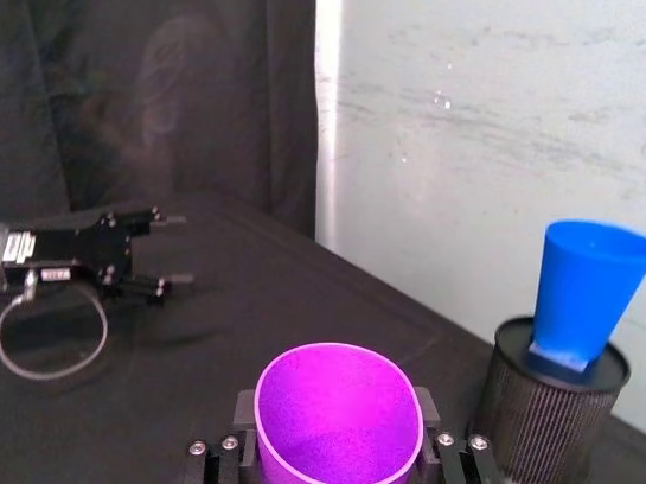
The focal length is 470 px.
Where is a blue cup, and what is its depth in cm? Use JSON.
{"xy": [596, 262], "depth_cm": 27.2}
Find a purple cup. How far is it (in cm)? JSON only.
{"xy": [338, 411], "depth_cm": 16.8}
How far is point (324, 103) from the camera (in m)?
1.052
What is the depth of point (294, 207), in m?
1.032
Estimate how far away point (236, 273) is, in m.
0.616
